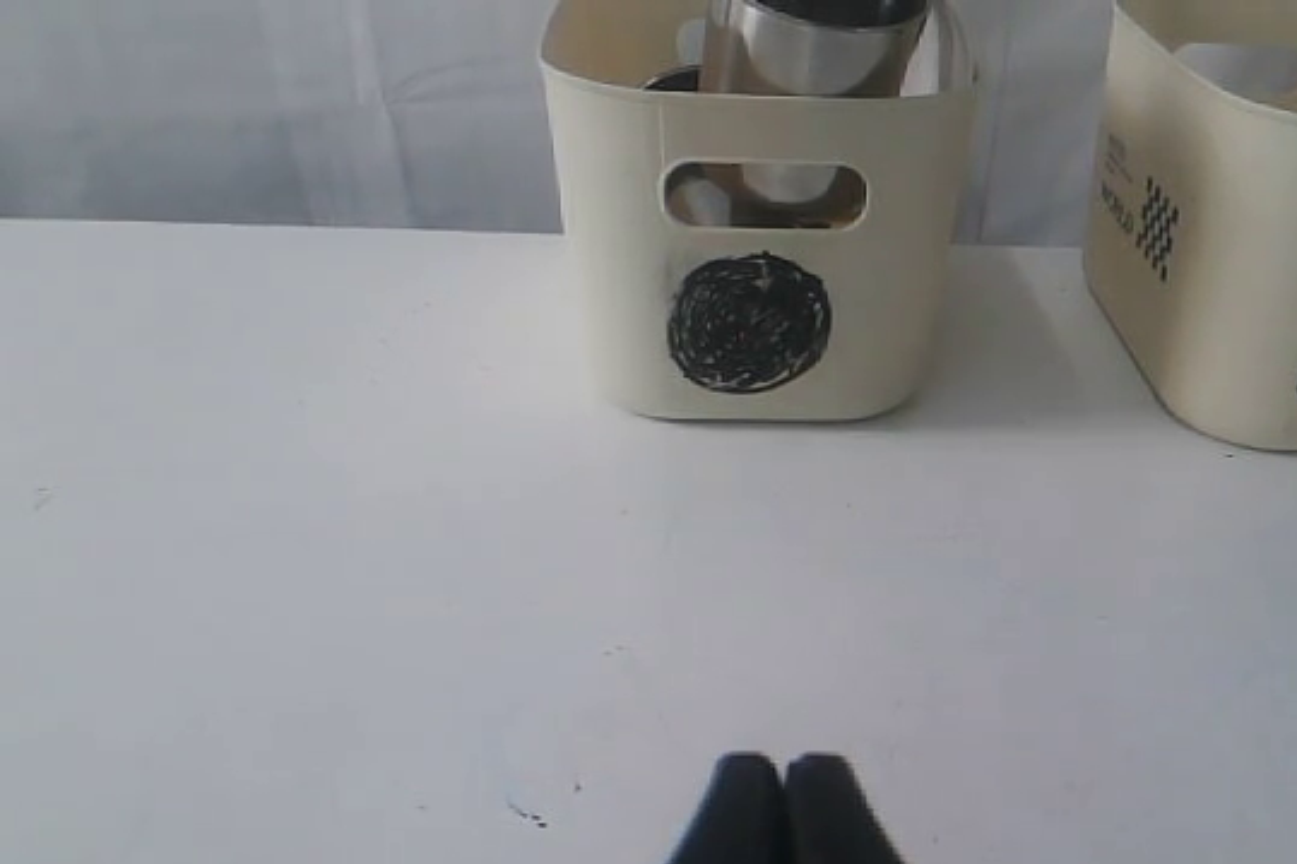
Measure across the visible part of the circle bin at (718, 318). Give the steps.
Real span ≈ 15.5 cm
Opposite edges: (564, 210), (954, 210)
Span in pixels = 954 − 564 = 390 px
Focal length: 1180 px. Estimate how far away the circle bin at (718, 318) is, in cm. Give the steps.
Depth = focal length × real span / span in pixels = 1180 × 15.5 / 390 = 46.9 cm
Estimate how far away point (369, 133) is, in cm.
74.2
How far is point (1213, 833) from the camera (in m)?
0.338
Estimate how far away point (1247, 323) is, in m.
0.483
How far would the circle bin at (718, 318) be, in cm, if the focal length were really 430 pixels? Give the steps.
Depth = focal length × real span / span in pixels = 430 × 15.5 / 390 = 17.1 cm
